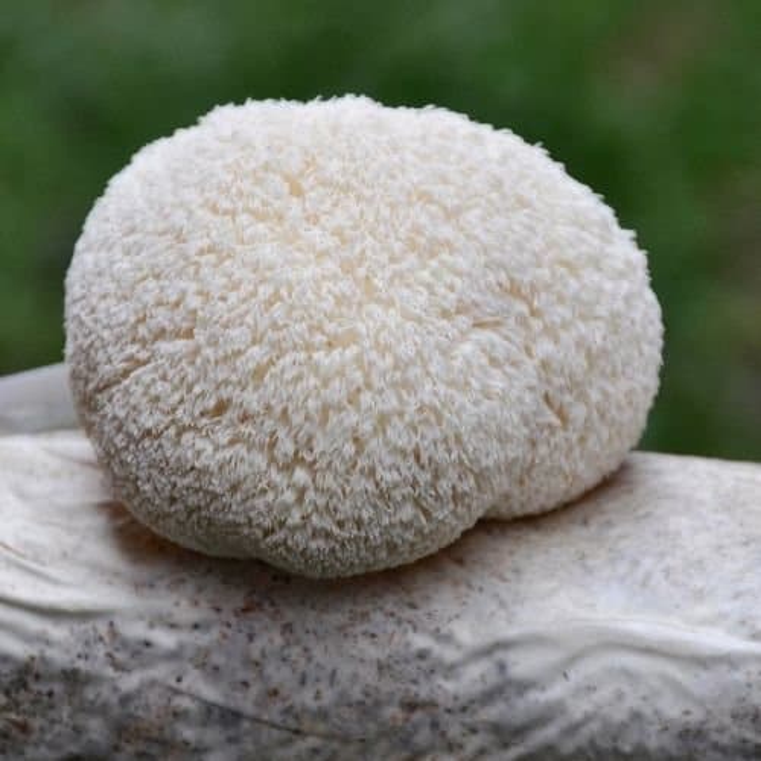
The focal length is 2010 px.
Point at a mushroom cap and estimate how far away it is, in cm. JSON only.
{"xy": [353, 334], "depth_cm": 39.2}
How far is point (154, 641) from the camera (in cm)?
42.1
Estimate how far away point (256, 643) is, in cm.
41.9
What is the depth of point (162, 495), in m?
0.404
